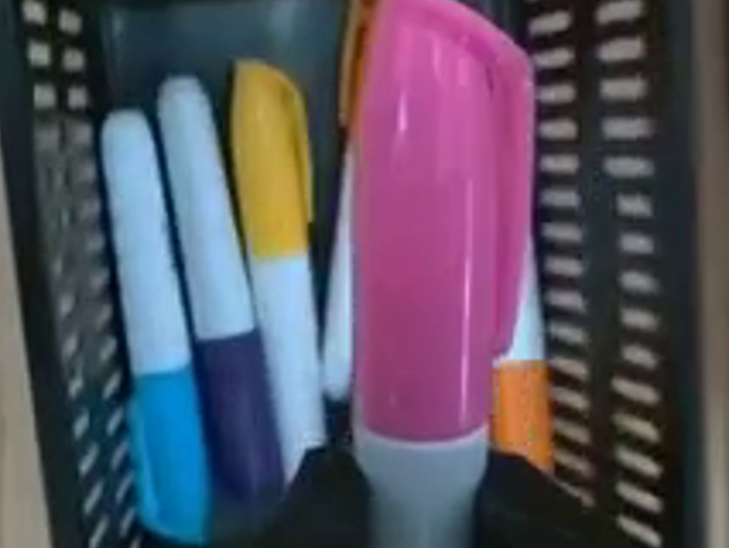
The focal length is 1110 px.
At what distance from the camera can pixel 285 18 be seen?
22.4 cm

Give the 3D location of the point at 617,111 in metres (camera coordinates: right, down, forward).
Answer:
(0.046, -0.029, 0.205)

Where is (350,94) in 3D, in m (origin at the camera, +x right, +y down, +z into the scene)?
(-0.003, -0.036, 0.226)

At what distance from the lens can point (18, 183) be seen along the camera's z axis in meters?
0.169

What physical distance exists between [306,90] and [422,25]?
13.6 centimetres

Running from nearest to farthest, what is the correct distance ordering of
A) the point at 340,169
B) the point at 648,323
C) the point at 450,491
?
1. the point at 450,491
2. the point at 648,323
3. the point at 340,169

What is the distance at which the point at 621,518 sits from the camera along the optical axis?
0.221 m

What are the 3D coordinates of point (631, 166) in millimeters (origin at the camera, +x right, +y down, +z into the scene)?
(48, -19, 204)

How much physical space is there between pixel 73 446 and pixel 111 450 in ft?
0.089

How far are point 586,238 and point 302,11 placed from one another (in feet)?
0.236

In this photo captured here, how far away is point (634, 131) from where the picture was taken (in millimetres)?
202

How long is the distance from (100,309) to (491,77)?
0.129 metres

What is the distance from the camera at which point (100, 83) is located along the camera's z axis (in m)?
0.216

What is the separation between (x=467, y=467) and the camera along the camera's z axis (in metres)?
0.099

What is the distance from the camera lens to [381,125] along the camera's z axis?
0.095m

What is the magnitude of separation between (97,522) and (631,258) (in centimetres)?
10.7

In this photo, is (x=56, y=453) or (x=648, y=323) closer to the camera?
(x=56, y=453)

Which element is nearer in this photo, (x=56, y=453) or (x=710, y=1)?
(x=56, y=453)

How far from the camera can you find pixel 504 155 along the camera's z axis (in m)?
0.099

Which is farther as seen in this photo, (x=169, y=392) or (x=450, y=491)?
(x=169, y=392)

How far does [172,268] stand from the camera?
0.219m

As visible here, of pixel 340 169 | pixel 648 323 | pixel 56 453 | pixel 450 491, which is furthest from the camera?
pixel 340 169

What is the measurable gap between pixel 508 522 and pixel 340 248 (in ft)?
0.464
